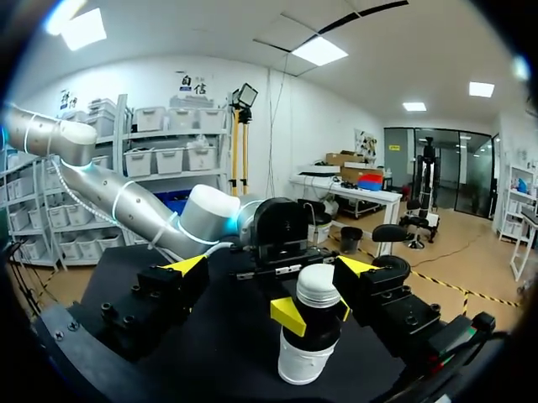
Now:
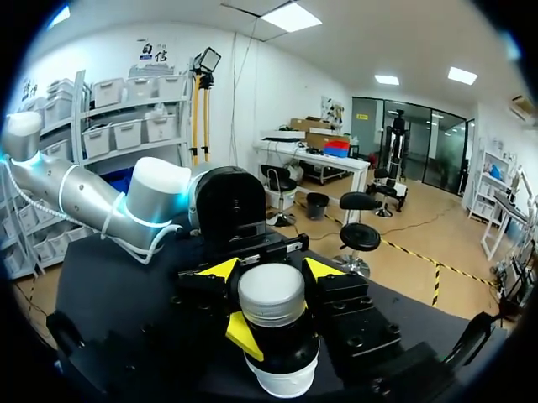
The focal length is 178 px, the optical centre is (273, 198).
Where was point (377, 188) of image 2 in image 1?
[410, 220]
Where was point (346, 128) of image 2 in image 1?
[380, 161]
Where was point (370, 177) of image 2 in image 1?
[403, 209]
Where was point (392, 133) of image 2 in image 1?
[423, 162]
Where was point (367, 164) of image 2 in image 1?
[399, 196]
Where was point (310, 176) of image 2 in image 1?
[345, 211]
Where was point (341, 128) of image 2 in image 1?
[375, 160]
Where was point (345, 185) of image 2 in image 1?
[379, 219]
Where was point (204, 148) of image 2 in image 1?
[243, 180]
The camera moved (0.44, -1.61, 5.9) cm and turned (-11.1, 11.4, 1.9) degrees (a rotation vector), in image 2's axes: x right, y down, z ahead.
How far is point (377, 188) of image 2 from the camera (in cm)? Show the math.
Same point in image 1: (410, 220)
Lens distortion: too large to triangulate
Estimated depth ≈ 231.5 cm
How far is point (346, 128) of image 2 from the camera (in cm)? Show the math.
Same point in image 1: (380, 161)
Lens distortion: too large to triangulate
Estimated depth ≈ 488.6 cm
